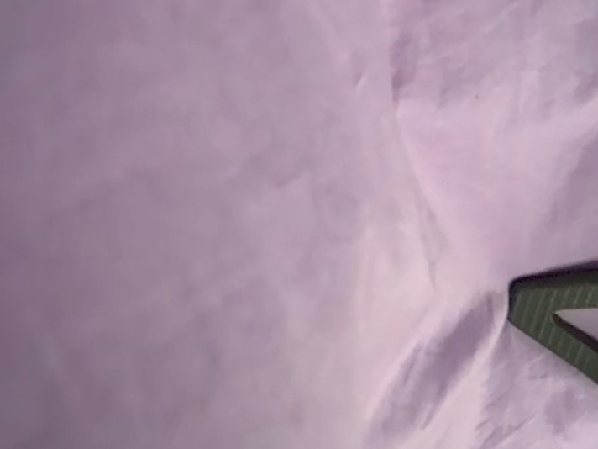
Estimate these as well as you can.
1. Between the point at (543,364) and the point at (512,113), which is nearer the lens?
The point at (512,113).
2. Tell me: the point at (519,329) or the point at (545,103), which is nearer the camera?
The point at (545,103).
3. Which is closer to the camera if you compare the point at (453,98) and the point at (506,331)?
The point at (453,98).
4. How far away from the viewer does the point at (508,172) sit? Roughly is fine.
Roughly 14 centimetres.
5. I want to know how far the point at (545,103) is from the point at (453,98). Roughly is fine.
Roughly 3 centimetres.
